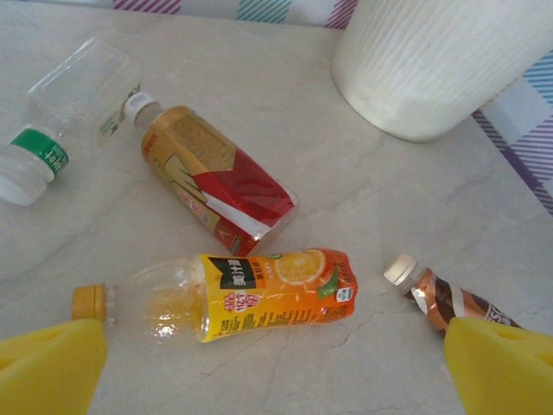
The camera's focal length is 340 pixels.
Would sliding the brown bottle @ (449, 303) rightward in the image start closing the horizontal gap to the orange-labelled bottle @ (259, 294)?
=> No
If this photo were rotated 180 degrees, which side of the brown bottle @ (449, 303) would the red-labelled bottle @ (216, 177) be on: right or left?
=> Right
